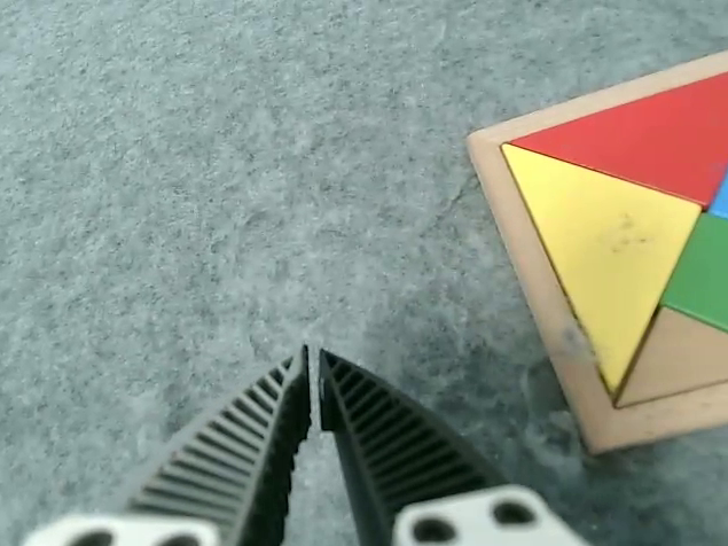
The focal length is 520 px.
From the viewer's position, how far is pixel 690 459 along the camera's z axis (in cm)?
13.6

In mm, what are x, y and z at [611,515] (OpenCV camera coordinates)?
(64, 62, 136)

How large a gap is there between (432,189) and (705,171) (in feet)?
0.266

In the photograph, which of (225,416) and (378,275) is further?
(378,275)

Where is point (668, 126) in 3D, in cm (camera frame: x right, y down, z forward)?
(9.0, -4.3, 15.6)

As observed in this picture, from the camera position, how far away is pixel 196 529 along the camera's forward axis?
7.1cm

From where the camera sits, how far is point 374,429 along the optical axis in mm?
98

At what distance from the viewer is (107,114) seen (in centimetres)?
23.7

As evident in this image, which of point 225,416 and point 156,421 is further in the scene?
point 156,421

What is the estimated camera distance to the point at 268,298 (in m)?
0.185

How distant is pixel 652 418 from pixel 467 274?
66 millimetres

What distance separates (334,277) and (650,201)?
0.100 metres

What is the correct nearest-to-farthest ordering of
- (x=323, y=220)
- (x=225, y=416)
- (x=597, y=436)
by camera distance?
(x=225, y=416), (x=597, y=436), (x=323, y=220)

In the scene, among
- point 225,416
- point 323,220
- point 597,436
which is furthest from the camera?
point 323,220

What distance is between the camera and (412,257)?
180 mm

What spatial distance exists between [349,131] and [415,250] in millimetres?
57

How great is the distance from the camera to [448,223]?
181mm

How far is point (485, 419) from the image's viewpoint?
154 millimetres

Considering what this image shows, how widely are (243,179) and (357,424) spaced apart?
133 mm

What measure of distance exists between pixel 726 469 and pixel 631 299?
48mm

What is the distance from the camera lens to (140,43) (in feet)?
0.817

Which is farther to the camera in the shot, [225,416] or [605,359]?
[605,359]

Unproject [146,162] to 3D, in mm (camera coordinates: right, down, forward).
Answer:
(-93, -47, 220)
